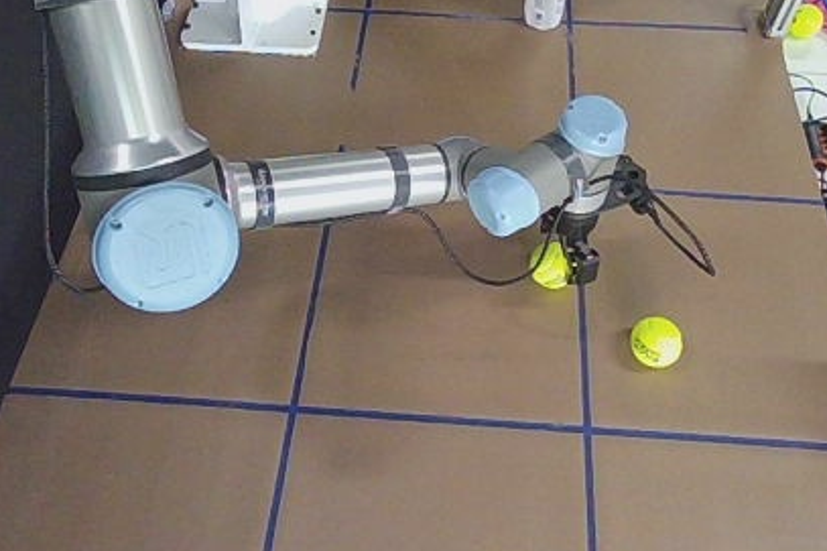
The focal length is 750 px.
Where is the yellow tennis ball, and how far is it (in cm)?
(657, 340), 101.9 cm
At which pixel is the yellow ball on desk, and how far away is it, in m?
(807, 23), 1.549 m
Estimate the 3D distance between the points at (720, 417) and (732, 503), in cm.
11.1
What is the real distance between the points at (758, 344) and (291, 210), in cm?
70.0
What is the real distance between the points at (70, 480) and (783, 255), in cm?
106.7
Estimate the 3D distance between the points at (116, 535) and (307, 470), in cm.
24.3
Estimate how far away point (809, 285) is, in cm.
113.3
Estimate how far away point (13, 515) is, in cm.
94.8
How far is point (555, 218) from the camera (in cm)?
97.9
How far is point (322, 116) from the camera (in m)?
1.327
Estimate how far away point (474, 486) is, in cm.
96.7
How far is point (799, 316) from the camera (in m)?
1.107
